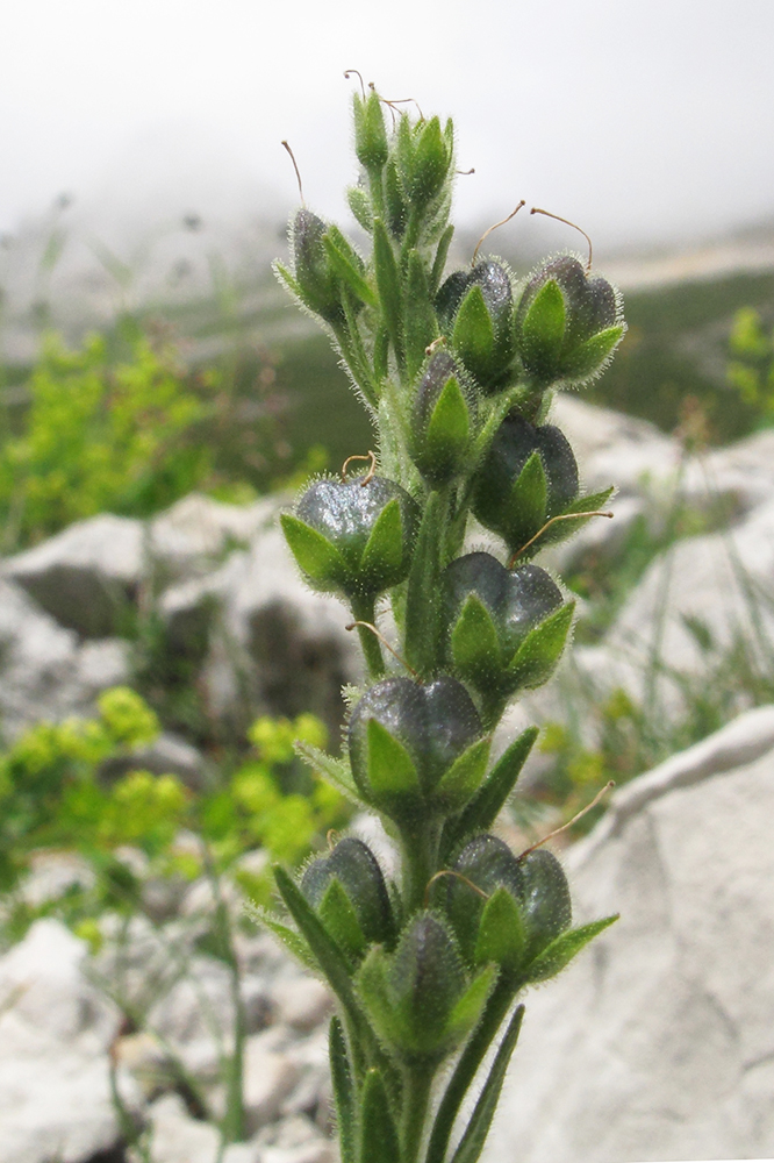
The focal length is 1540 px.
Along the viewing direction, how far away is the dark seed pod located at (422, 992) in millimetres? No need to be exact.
79
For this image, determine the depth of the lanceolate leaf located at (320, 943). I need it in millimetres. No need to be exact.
82
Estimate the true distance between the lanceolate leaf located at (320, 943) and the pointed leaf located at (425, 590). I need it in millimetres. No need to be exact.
20
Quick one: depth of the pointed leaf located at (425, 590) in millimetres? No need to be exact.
86
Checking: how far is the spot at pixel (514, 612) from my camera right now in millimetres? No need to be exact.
85
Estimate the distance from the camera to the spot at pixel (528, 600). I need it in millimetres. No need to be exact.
85
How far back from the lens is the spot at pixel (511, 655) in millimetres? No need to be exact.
85
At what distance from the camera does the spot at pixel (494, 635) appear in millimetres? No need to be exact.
84
